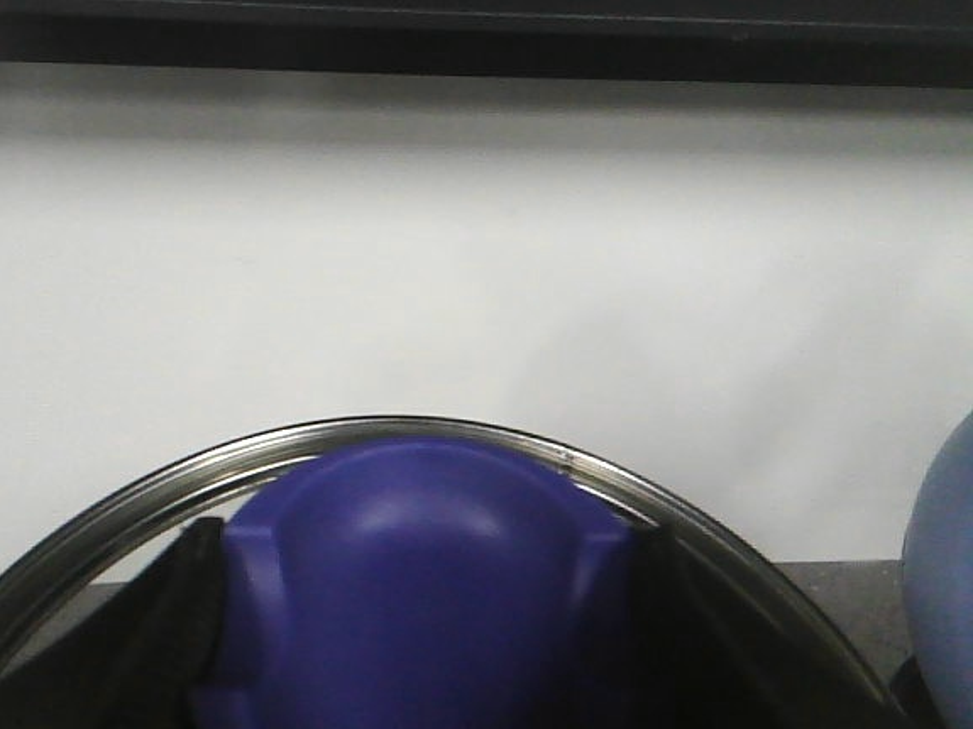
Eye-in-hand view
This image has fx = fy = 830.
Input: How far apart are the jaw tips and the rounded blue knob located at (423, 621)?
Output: roughly 5 mm
